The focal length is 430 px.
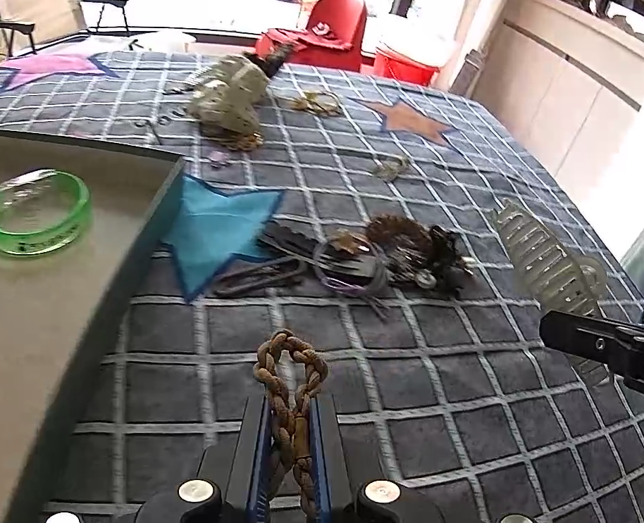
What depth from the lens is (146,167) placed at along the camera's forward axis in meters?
0.287

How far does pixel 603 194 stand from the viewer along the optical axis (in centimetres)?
126.1

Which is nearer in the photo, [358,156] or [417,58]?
[358,156]

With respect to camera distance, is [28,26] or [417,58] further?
[417,58]

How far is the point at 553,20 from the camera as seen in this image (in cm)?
154.7

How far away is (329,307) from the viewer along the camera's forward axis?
261mm

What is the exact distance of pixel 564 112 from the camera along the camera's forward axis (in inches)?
61.17

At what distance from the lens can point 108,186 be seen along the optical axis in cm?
28.6

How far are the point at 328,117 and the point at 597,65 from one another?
5.050 feet

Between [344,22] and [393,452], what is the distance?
1.871 m

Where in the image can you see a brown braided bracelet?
[291, 378]

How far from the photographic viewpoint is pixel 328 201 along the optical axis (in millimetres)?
344

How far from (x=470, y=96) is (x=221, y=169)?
216.1cm

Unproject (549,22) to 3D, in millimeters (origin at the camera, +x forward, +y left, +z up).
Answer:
(1574, -1047, 1106)

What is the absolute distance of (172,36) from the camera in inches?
66.44

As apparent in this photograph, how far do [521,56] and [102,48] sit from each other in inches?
71.87

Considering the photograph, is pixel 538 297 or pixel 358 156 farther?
pixel 358 156

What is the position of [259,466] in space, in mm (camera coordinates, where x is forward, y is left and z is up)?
(81, 12, -42)
